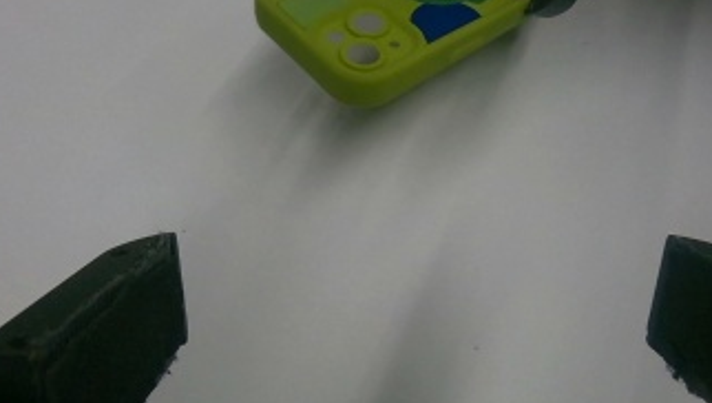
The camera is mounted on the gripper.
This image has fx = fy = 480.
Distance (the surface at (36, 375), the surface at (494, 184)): 7.5 inches.
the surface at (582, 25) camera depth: 10.8 inches.
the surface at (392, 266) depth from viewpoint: 7.6 inches.
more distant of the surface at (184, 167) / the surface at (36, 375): The surface at (184, 167).
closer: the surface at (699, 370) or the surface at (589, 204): The surface at (699, 370).
